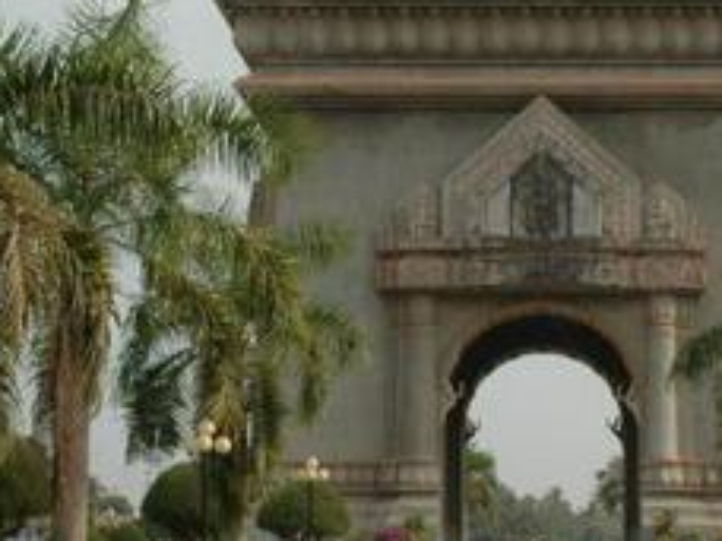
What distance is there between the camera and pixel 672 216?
5165 cm

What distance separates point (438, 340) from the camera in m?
51.6

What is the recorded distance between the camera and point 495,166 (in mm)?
51358

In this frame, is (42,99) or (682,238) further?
(682,238)

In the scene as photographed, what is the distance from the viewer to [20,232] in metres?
17.0

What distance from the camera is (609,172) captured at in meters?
51.4

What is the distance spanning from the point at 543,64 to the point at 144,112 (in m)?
34.4

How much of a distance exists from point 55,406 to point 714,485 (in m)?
30.7

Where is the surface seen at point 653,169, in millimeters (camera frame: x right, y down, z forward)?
(6836, -2362, 52723)

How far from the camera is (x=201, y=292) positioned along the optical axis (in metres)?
24.1

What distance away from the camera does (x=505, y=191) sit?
51.4 meters

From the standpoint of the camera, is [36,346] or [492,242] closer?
[36,346]

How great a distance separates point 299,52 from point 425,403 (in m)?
8.67

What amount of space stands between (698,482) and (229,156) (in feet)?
95.9

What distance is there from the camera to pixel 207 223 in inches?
959

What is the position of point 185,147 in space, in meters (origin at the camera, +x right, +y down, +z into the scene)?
(-1.70, -1.20, 22.20)

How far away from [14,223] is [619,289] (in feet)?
115

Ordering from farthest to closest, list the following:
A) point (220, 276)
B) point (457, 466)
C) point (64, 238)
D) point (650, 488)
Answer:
point (457, 466) > point (650, 488) > point (220, 276) > point (64, 238)

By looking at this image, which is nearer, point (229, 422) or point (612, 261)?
point (229, 422)

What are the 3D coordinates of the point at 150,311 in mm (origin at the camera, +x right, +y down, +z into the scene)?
(-2313, 449, 25253)

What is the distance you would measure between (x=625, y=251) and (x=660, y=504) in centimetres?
571

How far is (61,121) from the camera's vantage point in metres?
19.0

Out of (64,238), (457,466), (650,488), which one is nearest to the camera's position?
(64,238)
